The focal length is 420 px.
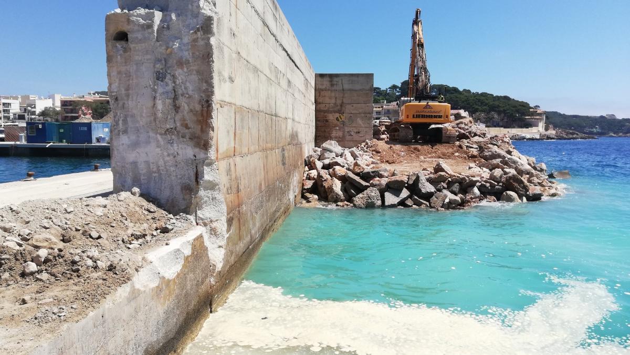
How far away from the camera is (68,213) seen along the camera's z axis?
3.32m

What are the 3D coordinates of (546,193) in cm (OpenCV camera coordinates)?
(714, 50, 1307)

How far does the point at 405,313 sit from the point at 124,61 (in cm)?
382

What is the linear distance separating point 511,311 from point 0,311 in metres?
4.56

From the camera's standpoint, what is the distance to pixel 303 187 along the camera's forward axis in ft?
37.4

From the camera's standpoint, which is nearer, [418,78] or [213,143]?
[213,143]

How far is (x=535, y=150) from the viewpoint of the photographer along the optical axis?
56.0 meters

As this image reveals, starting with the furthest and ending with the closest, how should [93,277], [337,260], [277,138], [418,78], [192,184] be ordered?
[418,78] > [277,138] > [337,260] > [192,184] > [93,277]

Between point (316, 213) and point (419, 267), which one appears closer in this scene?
point (419, 267)

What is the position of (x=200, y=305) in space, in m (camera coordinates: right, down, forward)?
(-1.02, 1.15, 3.79)

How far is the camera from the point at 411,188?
432 inches

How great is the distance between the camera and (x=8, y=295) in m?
2.35

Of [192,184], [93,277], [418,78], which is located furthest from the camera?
[418,78]

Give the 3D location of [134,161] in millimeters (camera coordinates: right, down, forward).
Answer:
(-1798, -162, 4207)

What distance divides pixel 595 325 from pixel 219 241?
398cm

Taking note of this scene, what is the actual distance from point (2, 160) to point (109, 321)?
44.4 meters

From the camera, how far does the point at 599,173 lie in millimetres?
23516

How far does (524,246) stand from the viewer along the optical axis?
7.36 m

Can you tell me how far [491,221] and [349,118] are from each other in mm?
8251

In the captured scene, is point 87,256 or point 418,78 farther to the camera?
point 418,78

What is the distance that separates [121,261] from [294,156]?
7580 millimetres

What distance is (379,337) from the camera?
12.7 feet

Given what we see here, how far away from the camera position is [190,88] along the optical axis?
4098 mm
